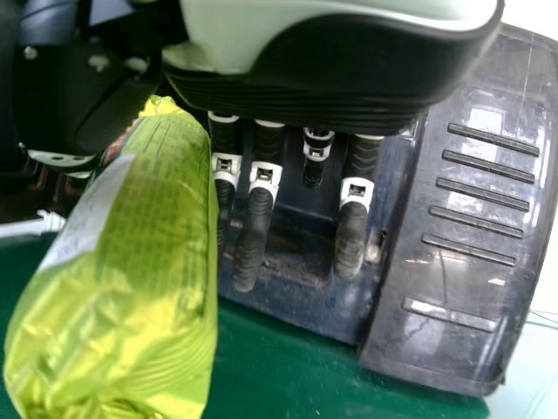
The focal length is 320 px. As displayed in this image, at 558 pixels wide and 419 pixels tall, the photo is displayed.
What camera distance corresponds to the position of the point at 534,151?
17.5 cm

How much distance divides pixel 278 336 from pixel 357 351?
0.064m

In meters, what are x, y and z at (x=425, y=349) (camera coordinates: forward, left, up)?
(0.186, -0.077, -0.092)

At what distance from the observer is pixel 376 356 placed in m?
0.193

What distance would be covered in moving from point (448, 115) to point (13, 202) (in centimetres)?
38.9

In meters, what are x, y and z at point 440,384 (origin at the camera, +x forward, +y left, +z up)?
(0.182, -0.089, -0.117)

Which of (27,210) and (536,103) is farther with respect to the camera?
(27,210)

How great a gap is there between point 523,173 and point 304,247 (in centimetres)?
15.9

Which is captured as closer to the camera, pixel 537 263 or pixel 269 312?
pixel 537 263

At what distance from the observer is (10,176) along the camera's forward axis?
0.242 metres

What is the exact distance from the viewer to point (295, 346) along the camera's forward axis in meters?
0.230

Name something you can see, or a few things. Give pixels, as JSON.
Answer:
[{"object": "packet", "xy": [148, 280]}]

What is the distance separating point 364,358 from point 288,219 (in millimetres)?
113

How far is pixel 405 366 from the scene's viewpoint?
188mm

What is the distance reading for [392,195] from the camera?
8.60 inches

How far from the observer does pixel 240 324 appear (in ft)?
0.795

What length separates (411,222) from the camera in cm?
19.3
